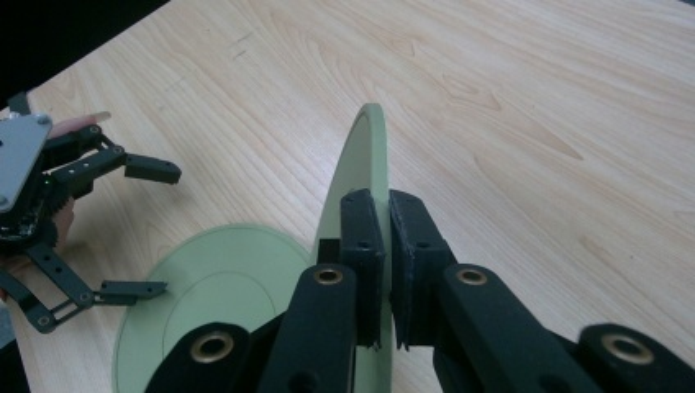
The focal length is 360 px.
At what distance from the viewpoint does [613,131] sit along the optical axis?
265 mm

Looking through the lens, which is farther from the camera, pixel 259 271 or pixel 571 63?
pixel 571 63

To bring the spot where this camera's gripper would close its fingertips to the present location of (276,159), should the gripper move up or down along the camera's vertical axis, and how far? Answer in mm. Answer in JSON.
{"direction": "up", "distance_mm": 38}

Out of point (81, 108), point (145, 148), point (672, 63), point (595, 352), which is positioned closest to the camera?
point (595, 352)

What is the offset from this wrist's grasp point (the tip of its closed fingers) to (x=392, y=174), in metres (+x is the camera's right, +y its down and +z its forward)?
(0.027, -0.024, 0.172)

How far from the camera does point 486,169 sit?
271mm

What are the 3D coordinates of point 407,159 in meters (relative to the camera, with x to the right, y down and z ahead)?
(0.049, -0.029, 0.288)

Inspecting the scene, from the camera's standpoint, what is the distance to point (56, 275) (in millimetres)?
220

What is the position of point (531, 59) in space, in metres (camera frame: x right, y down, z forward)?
(0.162, -0.119, 0.310)

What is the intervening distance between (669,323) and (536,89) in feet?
0.617

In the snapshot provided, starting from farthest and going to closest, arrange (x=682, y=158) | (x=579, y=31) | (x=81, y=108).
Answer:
(x=81, y=108) → (x=579, y=31) → (x=682, y=158)

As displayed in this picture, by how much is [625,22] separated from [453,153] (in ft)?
0.657

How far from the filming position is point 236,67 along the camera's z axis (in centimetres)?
37.7

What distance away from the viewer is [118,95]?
1.291 ft

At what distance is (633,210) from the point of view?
9.34 inches

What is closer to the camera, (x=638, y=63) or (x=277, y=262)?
(x=277, y=262)

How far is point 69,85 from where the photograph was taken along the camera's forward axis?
419mm

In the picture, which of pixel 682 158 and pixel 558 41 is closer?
pixel 682 158

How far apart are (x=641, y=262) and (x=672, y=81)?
157mm

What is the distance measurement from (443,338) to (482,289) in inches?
0.59

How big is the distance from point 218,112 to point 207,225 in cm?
12.2

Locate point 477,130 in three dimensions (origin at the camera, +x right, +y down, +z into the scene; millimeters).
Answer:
(106, -53, 288)

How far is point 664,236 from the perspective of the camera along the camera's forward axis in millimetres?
227

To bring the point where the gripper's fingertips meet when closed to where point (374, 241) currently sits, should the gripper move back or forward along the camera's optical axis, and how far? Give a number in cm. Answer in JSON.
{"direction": "back", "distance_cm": 3.2}

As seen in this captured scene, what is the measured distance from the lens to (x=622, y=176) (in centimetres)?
24.9

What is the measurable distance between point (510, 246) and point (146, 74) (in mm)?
411

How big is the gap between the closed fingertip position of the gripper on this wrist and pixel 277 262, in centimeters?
15.7
